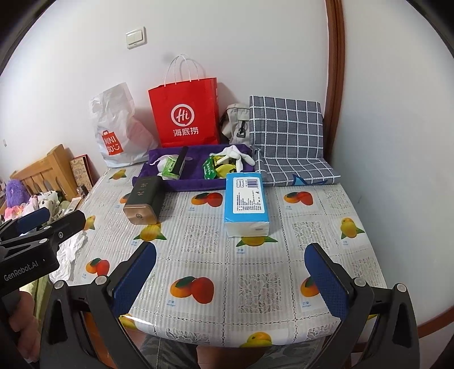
Do you know how wide the blue tissue pack at (246, 218) is? About 88 mm
What's the camera depth reading for the red paper bag at (185, 108)? About 535 mm
How far away does the checked grey bag at (286, 128) sit from the point where this was shot? About 532 mm
